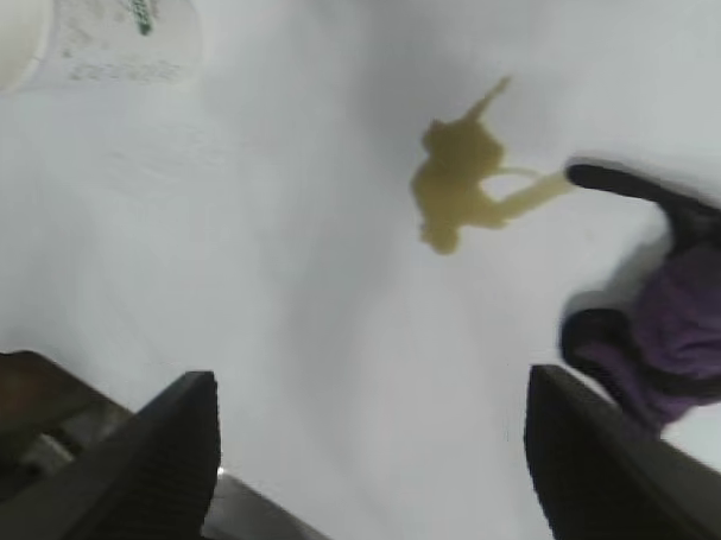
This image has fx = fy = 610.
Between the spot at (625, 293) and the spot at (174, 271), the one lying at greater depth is the spot at (174, 271).
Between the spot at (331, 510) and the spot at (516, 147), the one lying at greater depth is the spot at (331, 510).
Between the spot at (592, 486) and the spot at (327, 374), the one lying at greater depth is the spot at (327, 374).
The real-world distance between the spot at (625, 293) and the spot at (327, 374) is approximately 0.176m.
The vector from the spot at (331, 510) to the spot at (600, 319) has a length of 0.224m.
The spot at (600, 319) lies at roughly 0.265m from the camera.
